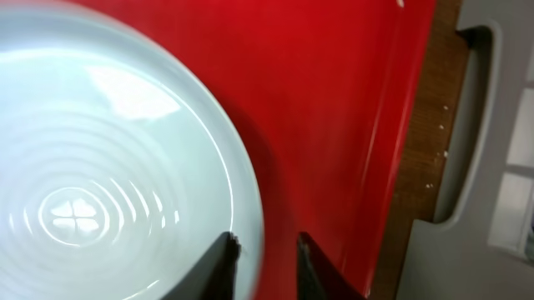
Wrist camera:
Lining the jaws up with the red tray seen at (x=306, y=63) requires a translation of 26 mm right and 45 mm up.
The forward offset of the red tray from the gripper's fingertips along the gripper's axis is 115 mm.
